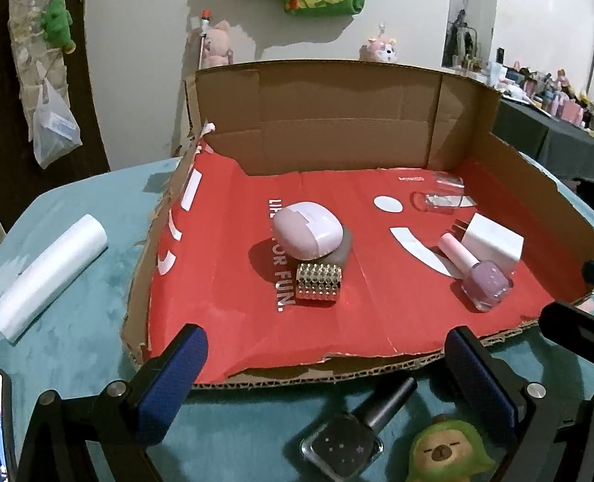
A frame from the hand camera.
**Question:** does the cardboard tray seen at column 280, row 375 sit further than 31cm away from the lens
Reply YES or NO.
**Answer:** NO

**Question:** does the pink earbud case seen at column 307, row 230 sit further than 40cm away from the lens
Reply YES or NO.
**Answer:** NO

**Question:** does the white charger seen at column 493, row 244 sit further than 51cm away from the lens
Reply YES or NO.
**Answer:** NO

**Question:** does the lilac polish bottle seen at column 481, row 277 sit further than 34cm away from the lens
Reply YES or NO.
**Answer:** NO

